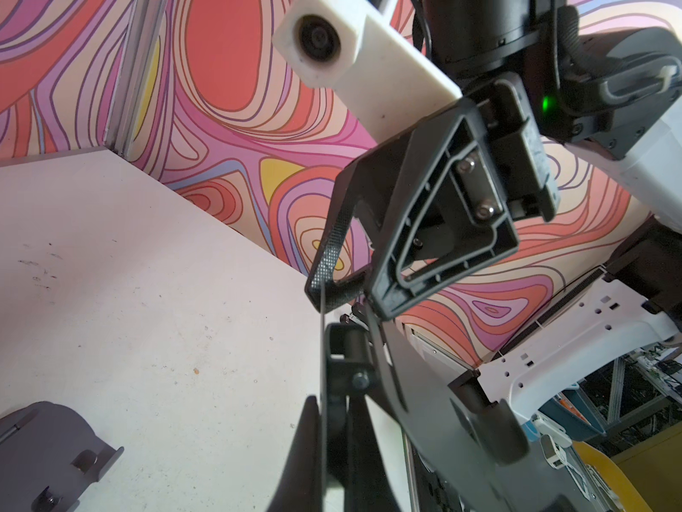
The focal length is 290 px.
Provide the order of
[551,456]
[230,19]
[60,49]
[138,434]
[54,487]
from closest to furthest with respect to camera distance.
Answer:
[54,487]
[138,434]
[60,49]
[230,19]
[551,456]

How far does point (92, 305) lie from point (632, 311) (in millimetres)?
598

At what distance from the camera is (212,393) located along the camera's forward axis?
0.33 metres

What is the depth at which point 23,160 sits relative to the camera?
1.365 feet

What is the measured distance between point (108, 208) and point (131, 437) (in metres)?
0.34

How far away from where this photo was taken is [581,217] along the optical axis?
1.997 ft

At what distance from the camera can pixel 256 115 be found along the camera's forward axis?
0.56 meters

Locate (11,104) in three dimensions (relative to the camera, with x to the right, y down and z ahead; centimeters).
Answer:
(-48.6, -20.9, 38.0)

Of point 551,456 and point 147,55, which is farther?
point 551,456

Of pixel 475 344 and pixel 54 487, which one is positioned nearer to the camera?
pixel 54 487

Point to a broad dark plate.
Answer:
(440,377)

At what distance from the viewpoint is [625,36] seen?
174 mm

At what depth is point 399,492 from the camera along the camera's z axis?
0.39 metres

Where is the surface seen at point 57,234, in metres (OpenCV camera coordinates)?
(-0.379, -0.027, 0.353)

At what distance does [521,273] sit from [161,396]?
70.6 cm

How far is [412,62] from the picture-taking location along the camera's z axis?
12.4 cm

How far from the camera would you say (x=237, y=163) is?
606mm

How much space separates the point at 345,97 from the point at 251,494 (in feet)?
1.11
